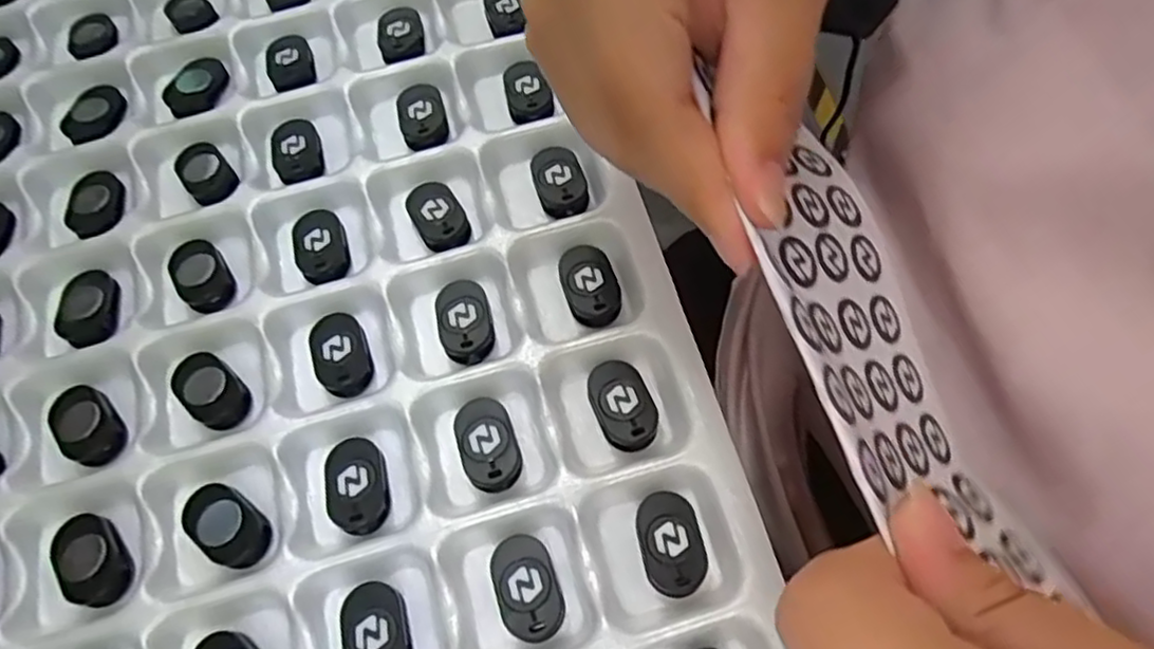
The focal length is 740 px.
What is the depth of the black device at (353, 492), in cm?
22.5
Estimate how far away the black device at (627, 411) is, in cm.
23.2
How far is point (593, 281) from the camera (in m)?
0.245
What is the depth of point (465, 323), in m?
0.242
